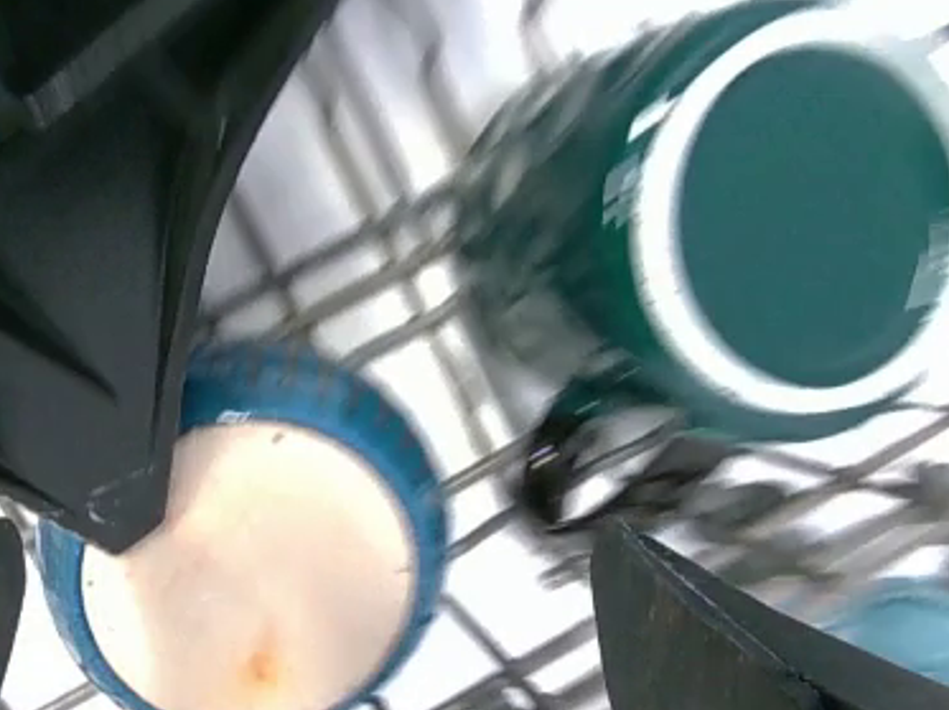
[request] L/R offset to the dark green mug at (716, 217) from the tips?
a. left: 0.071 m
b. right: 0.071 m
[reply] b. right: 0.071 m
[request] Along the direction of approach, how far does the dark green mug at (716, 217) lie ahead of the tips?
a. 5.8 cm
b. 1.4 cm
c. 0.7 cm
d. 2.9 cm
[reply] a. 5.8 cm
